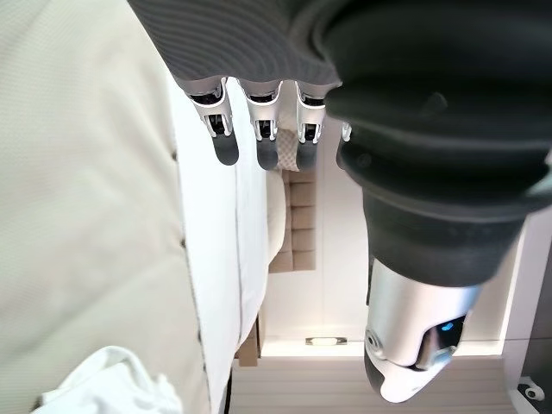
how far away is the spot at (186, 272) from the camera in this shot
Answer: Around 21.0 inches.
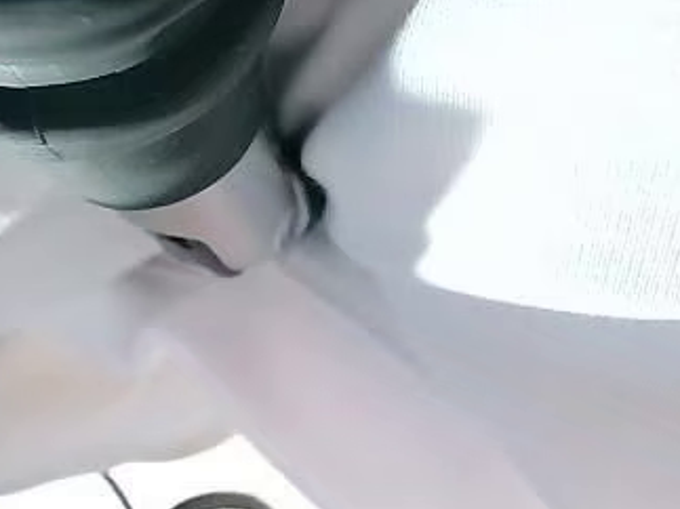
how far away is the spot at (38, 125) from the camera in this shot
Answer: Around 2.4 inches.
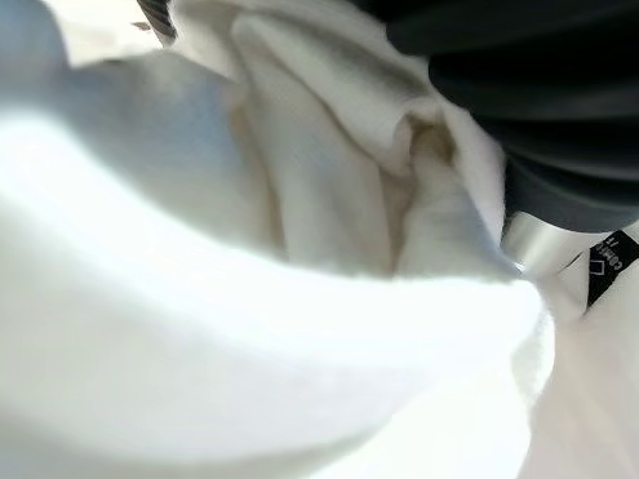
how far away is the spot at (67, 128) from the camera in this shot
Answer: Around 3.5 inches.
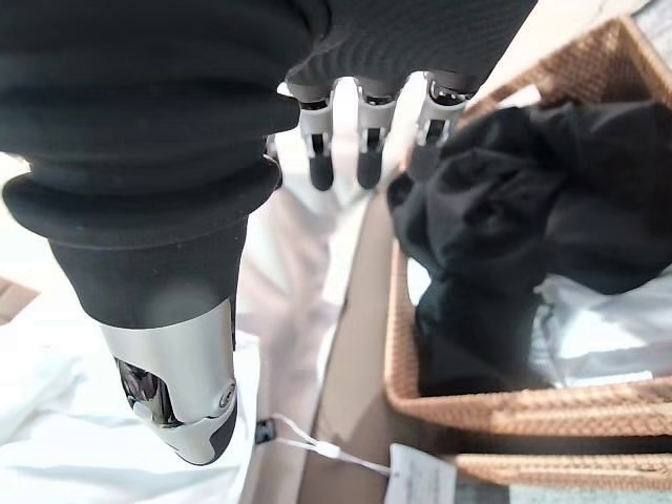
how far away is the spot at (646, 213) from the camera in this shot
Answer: Around 10.8 inches.
